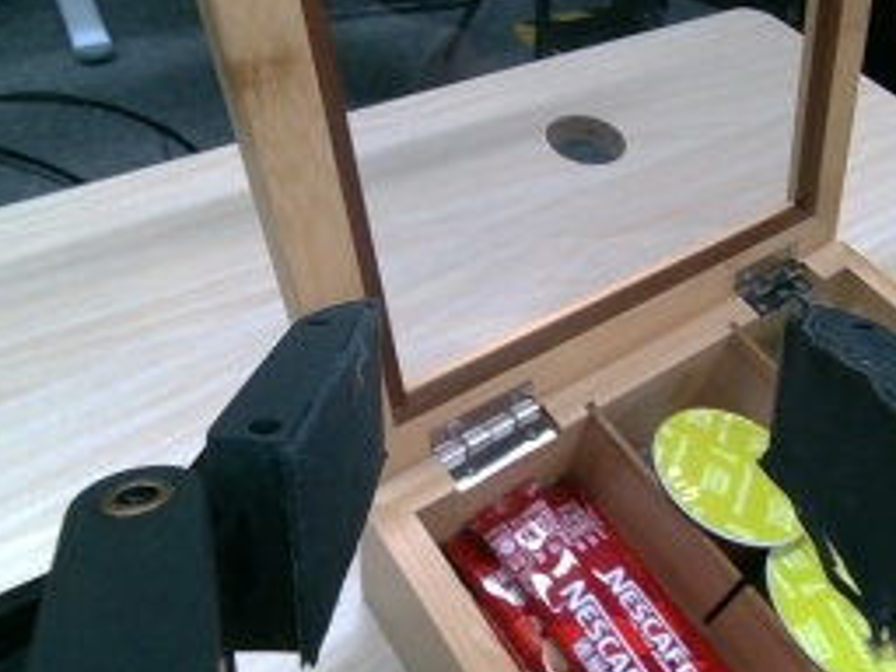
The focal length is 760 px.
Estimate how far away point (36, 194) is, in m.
1.237
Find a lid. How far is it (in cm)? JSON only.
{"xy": [561, 187], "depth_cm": 23.7}
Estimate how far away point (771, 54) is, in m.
0.272
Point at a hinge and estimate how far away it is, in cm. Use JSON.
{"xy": [505, 428], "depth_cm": 23.9}
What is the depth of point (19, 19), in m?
1.545
